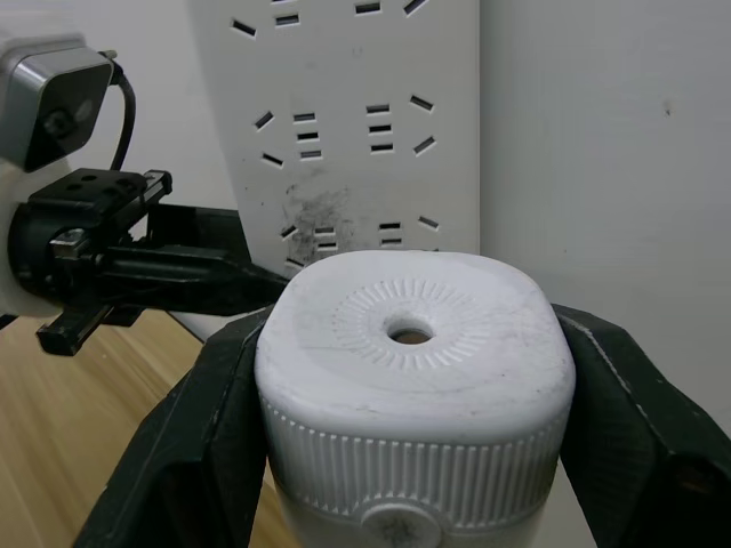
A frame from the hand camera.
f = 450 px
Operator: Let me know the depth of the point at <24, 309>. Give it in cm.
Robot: About 16.3 cm.
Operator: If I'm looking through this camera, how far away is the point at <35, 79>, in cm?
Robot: Its depth is about 13.2 cm.
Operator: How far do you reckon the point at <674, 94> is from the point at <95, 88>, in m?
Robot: ~0.191 m
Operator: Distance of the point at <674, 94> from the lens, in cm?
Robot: Roughly 12.8 cm from the viewpoint.
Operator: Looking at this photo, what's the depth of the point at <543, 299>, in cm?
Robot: Roughly 8.8 cm.
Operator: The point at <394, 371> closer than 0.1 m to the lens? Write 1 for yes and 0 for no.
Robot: 1
